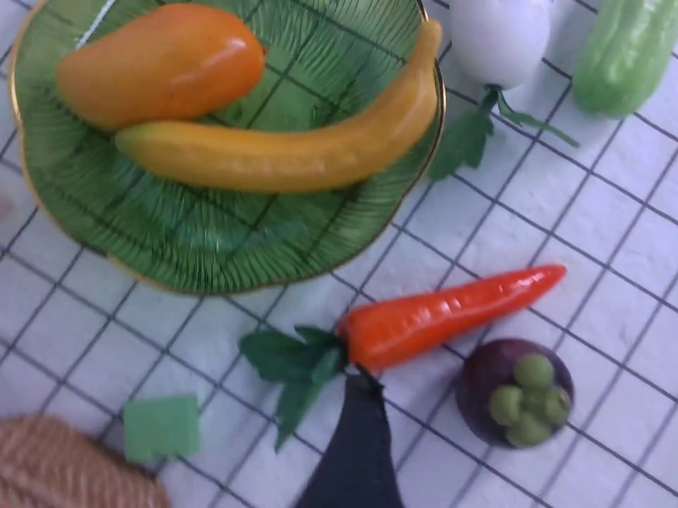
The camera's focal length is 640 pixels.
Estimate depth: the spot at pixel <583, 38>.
42.7 centimeters
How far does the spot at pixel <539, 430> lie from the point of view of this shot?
32.7 centimeters
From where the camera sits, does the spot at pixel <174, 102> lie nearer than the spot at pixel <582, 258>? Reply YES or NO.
YES
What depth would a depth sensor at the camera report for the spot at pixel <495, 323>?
39.6 centimeters
